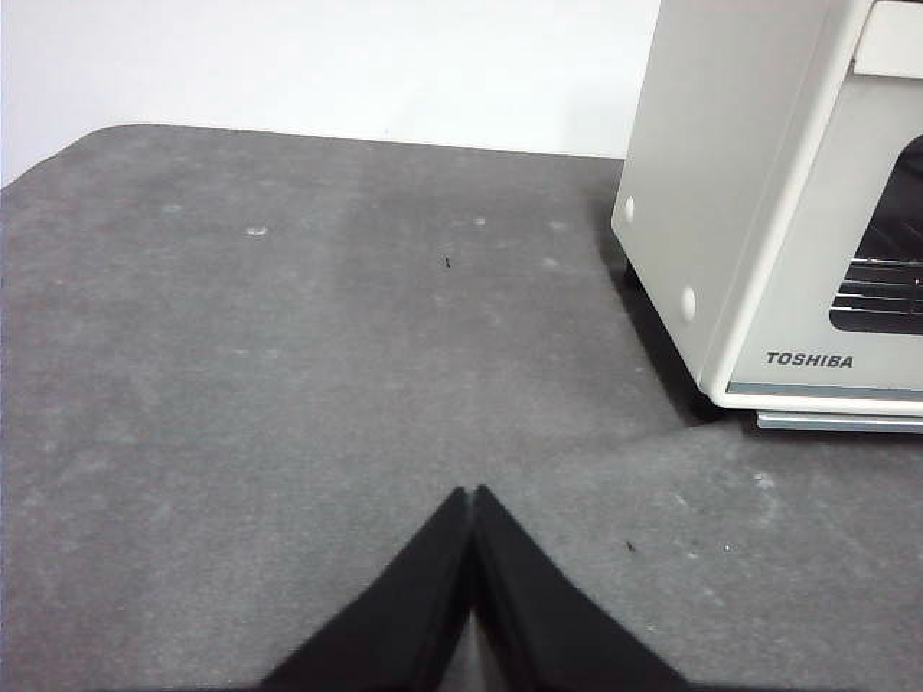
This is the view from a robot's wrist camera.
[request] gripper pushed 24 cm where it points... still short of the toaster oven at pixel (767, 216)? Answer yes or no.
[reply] No.
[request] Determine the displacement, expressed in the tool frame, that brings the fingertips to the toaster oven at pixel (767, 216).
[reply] 11.7 cm right; 2.8 cm up; 15.9 cm forward.
